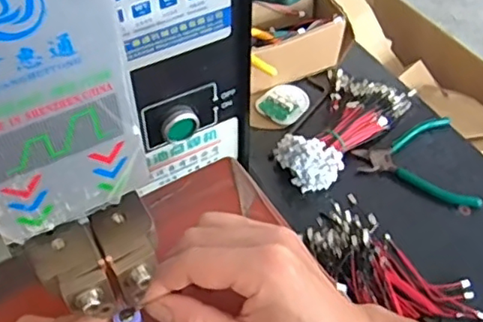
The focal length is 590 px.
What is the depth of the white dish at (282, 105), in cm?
64.2
